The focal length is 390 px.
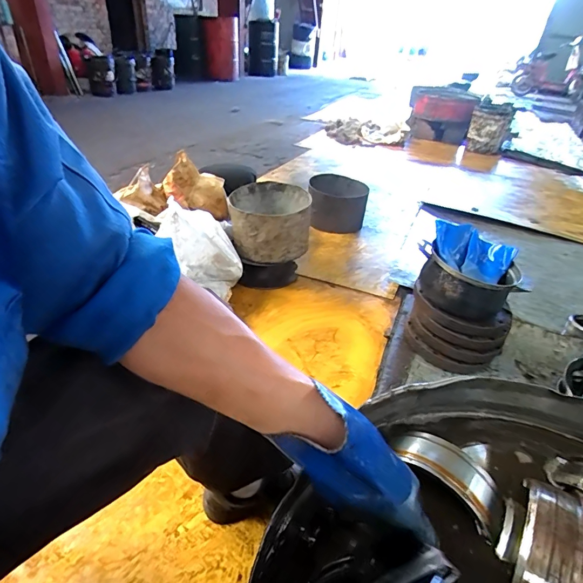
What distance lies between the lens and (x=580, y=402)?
1.607 feet

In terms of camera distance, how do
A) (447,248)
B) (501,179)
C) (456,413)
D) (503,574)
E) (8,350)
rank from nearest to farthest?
(8,350)
(503,574)
(456,413)
(447,248)
(501,179)

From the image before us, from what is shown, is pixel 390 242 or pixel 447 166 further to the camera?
pixel 447 166

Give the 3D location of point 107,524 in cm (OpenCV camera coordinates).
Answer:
(-34.4, 43.5, 72.6)

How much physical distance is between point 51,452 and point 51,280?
0.691 ft

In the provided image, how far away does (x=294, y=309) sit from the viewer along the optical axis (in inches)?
53.03

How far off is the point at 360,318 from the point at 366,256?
1.397 ft

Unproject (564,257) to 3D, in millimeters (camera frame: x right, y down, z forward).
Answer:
(1184, -146, 1684)

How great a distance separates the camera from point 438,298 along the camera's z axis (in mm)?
1024

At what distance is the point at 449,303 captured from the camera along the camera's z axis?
39.73 inches

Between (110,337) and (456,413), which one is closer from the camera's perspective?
(110,337)

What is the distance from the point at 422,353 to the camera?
3.648ft

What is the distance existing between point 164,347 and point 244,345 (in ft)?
0.229

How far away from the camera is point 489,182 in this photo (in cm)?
248.2

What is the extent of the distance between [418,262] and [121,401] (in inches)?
56.79

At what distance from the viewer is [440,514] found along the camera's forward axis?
1.374 ft

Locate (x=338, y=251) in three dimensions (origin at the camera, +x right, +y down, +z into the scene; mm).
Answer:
(201, -169, 1652)

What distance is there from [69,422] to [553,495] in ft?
1.672

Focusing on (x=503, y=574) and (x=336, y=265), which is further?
(x=336, y=265)

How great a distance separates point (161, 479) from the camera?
0.802 m

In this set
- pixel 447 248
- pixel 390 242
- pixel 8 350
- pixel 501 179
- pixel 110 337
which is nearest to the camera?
pixel 8 350

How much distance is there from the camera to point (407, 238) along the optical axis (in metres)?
1.777

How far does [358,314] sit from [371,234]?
2.066 feet
